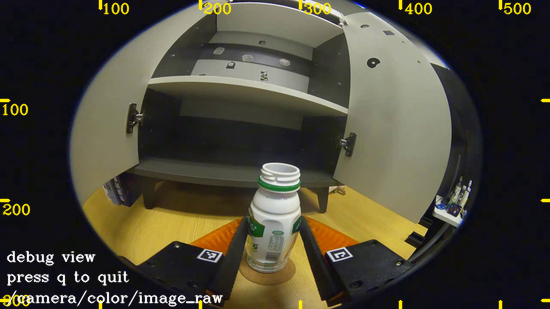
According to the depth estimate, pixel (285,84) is 50 centimeters from the camera.
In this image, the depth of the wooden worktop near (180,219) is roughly 23 centimeters.
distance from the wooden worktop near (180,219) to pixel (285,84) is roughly 63 centimeters
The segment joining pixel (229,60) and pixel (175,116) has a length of 32 centimeters.
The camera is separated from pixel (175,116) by 38 centimeters.
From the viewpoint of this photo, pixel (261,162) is 42 centimeters away.
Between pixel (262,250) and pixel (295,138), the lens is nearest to pixel (262,250).
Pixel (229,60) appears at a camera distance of 40 centimeters.
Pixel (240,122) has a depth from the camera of 49 centimeters.
